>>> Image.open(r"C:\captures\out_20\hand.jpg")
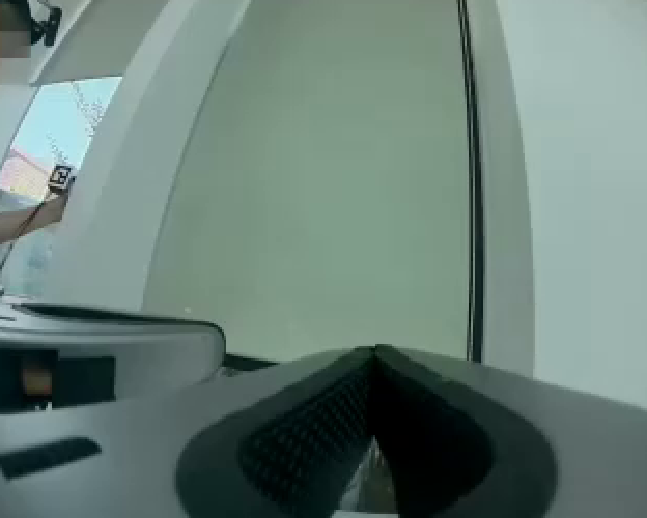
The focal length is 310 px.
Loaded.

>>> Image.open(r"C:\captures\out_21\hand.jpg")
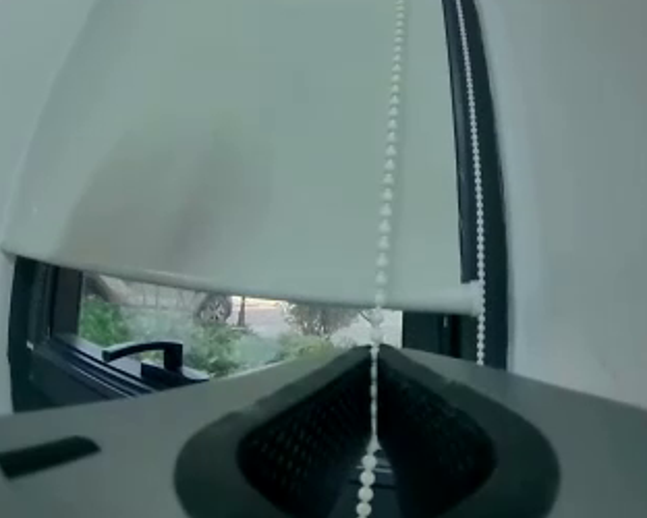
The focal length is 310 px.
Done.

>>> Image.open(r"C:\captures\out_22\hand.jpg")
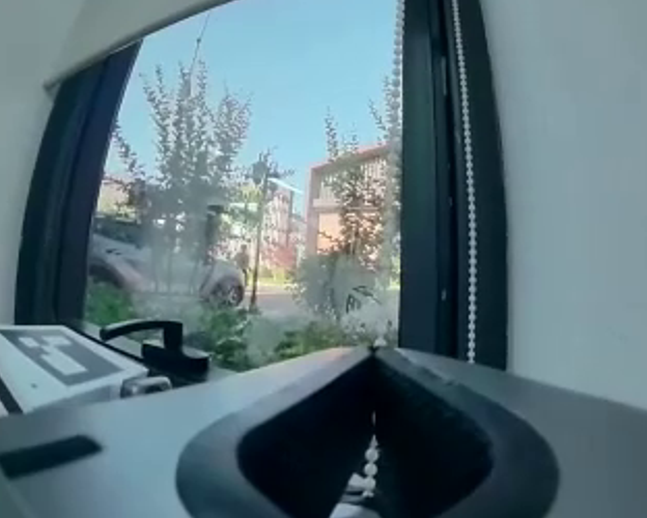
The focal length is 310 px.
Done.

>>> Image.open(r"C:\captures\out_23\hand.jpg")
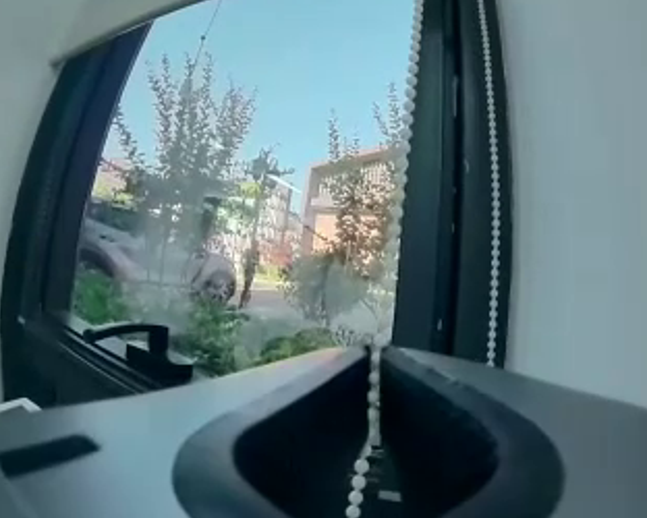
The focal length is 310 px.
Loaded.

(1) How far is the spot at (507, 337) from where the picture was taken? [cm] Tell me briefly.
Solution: Looks like 18.7 cm.
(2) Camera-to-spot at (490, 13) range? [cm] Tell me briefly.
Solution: Estimated at 19.7 cm.
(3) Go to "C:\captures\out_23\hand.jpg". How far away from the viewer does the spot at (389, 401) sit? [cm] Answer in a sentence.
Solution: I'd estimate 9.7 cm.
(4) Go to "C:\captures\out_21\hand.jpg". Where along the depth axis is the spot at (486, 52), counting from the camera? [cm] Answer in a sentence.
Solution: The spot at (486, 52) sits about 23.5 cm away.
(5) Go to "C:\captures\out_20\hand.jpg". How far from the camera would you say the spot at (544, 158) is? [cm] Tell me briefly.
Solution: Close to 43.2 cm.
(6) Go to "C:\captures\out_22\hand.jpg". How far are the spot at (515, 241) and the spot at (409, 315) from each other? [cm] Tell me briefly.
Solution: roughly 10.8 cm
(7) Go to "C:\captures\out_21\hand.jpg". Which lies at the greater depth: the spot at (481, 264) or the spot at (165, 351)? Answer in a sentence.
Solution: The spot at (165, 351) is the more distant one.
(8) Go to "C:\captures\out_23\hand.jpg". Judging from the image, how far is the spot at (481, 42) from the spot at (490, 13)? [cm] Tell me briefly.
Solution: Roughly 3.7 cm in a straight line.
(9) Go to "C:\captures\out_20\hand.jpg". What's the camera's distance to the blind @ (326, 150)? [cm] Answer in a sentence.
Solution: Its depth is about 70.1 cm.
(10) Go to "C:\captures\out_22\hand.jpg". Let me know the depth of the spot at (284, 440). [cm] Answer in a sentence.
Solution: I'd say 7.5 cm.
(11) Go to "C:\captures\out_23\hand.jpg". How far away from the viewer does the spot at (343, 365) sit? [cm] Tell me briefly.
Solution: Around 9.3 cm.
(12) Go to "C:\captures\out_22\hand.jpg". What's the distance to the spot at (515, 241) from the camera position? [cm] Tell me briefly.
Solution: Approximately 19.4 cm.
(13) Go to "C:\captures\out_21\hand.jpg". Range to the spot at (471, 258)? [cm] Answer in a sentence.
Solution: Its depth is about 22.2 cm.
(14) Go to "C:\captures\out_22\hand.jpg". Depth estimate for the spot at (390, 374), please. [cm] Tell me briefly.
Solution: 9.6 cm, roughly.
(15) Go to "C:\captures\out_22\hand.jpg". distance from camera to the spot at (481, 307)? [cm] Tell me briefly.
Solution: Close to 20.2 cm.
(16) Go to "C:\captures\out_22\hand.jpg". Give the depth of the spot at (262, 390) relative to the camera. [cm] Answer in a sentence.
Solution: It's about 8.3 cm away.
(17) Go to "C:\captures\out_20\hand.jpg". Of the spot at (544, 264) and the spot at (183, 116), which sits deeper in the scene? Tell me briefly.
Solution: Farther: the spot at (183, 116)
